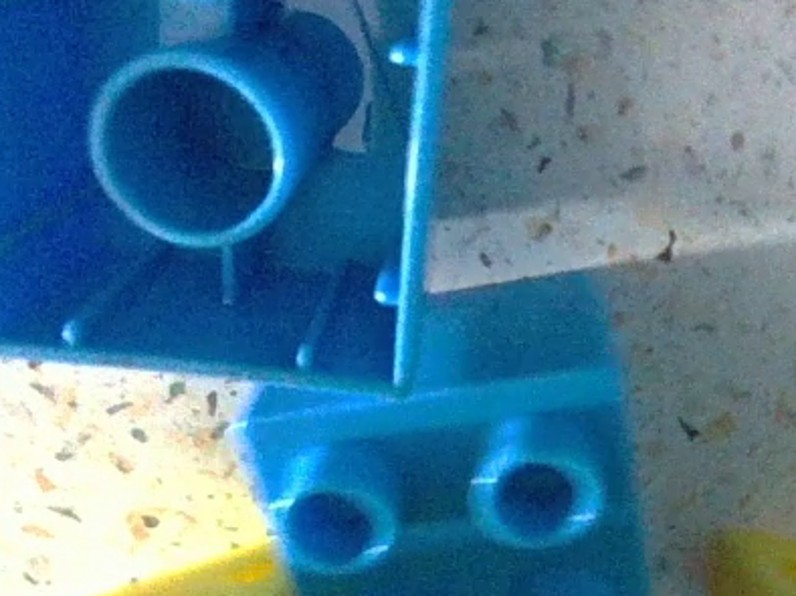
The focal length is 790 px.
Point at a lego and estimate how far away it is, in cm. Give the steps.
Pixel: (455, 520)
Opposite edges: (286, 562), (637, 507)
Apparent size = √((637 - 286)² + (562 - 507)²) = 355 px
Physical size ≈ 2.8 cm
Distance = focal length · physical size / apparent size = 790 · 2.8 / 355 = 6.2 cm
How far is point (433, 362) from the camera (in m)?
0.064
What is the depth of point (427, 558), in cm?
6.4
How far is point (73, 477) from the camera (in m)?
0.088
